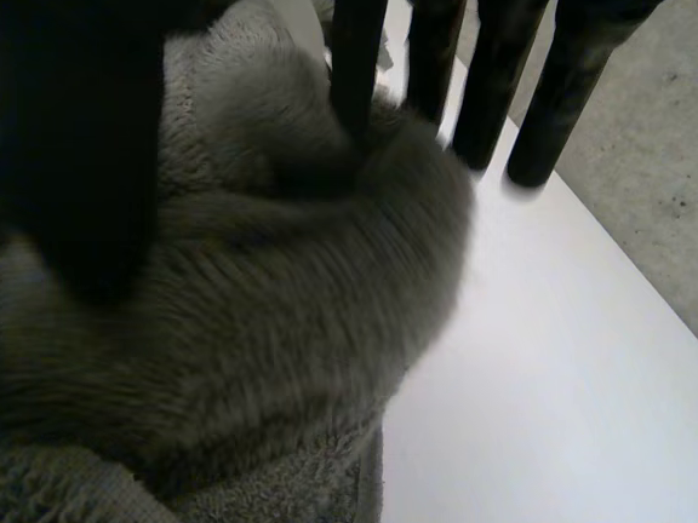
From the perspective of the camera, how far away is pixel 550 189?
549 millimetres

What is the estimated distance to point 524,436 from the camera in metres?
0.333

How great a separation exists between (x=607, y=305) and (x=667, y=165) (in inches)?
7.37

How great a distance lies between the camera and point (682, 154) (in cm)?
50.6

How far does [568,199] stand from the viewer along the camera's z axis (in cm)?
55.8

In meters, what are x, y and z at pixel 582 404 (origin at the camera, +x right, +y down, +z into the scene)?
(0.179, 0.110, 0.366)

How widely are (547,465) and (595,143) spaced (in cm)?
39.8

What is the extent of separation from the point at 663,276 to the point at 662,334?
0.291 ft

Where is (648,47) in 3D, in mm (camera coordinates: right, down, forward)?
(327, -233, 514)

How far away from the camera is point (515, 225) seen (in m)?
0.464

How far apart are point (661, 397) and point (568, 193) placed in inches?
10.08

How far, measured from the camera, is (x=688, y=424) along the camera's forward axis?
40.8 centimetres

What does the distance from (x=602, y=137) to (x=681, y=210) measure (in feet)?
0.385

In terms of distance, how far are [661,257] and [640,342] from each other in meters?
0.138

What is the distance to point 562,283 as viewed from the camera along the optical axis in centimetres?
44.5

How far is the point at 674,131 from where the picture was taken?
0.509m

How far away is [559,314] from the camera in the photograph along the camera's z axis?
41.6 cm

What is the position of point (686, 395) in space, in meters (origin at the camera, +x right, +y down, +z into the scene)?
(0.306, 0.122, 0.432)
